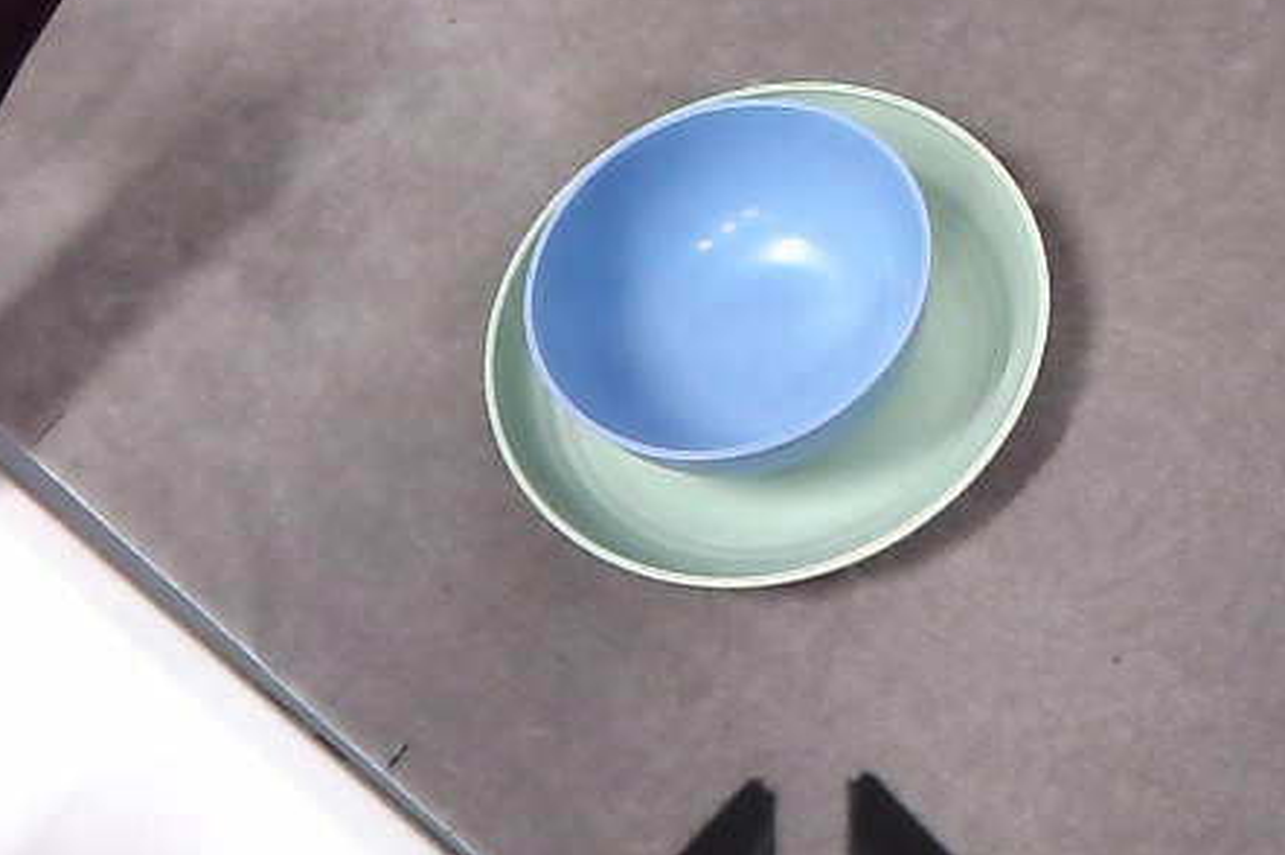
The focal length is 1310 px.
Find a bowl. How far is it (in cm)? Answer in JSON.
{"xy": [728, 277], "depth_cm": 46.9}
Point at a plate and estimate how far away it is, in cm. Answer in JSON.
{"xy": [957, 382], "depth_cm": 44.6}
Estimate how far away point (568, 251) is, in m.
0.440
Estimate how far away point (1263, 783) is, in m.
0.381
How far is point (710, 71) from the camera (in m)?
0.534
